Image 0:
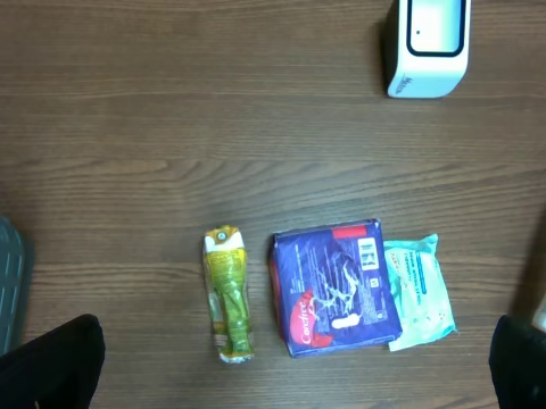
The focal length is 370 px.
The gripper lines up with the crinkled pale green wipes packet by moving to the right.
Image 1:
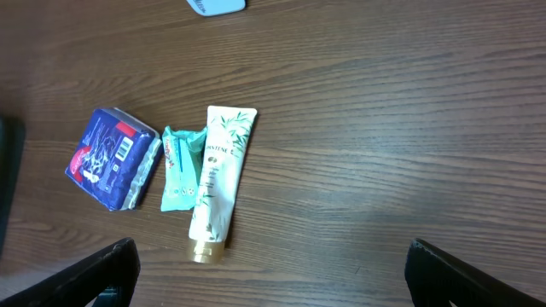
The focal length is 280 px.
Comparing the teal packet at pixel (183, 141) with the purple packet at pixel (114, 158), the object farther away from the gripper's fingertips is the purple packet.
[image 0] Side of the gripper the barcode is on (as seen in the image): right
